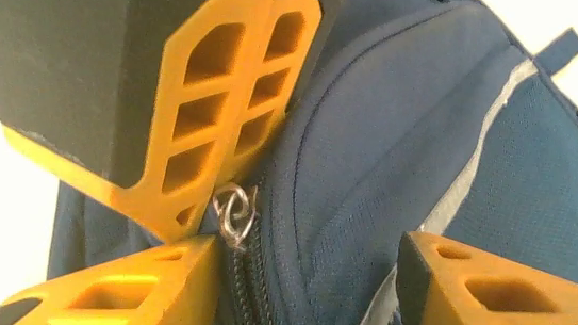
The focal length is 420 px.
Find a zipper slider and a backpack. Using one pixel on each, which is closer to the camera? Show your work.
Zipper slider: pixel (233, 205), depth ~ 9.0 cm
Backpack: pixel (428, 125), depth ~ 13.5 cm
Compare the depths: 9.0 < 13.5
Answer: zipper slider
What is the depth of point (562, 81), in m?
0.37
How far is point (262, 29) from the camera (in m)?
0.07
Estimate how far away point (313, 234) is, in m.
0.10
